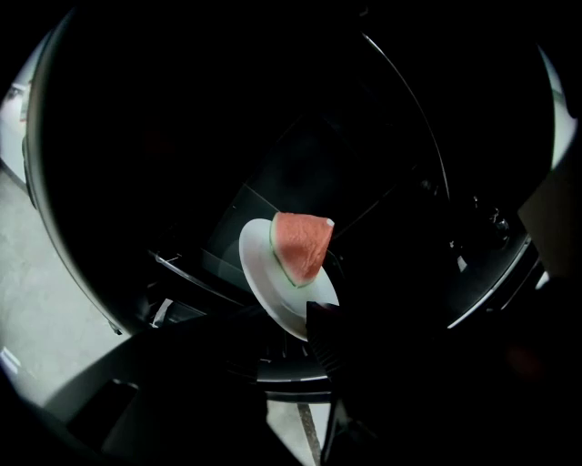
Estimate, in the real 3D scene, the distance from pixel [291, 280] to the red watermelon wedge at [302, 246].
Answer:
0.038 m
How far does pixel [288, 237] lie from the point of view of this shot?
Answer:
0.145 m
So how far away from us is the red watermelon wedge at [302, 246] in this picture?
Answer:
0.143 m
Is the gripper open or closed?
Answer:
Closed on the plate
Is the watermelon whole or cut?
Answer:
The watermelon has been cut into a wedge.
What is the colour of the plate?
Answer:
White
